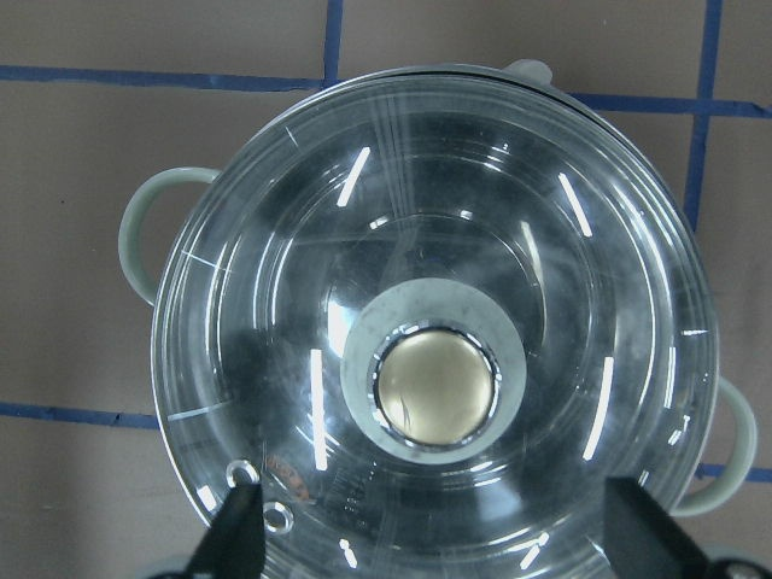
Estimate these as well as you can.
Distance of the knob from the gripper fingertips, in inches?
About 1.4 inches.
